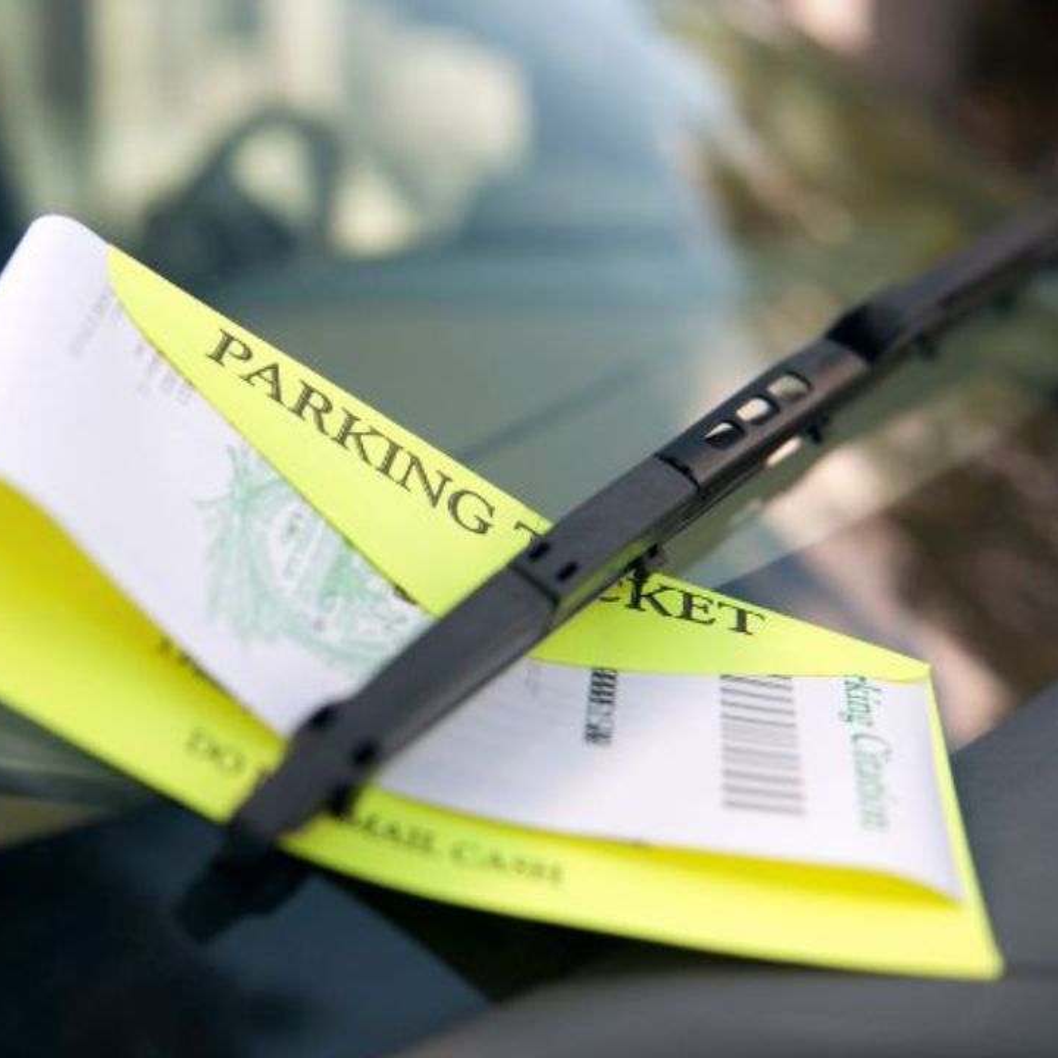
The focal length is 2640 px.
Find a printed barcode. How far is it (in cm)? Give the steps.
Position in the image: (760, 744)
Opposite edges: (750, 676), (769, 811)
Size in pixels = sqrt((769 - 750)**2 + (811 - 676)**2) = 136 px
Physical size ~ 2.0 cm
Distance = focal length * physical size / size in pixels = 2640 * 2.0 / 136 = 38.8 cm
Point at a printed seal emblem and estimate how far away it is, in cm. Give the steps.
Position in the image: (297, 575)
Opposite edges: (210, 500), (385, 657)
Size in pixels = sqrt((385 - 210)**2 + (657 - 500)**2) = 235 px
Physical size ~ 3.5 cm
Distance = focal length * physical size / size in pixels = 2640 * 3.5 / 235 = 39.3 cm
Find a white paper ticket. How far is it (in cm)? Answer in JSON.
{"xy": [350, 620], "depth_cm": 38.7}
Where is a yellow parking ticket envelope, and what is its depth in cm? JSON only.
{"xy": [313, 569], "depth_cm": 39.1}
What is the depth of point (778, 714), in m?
0.392
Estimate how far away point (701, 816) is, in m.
0.370
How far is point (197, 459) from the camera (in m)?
0.389
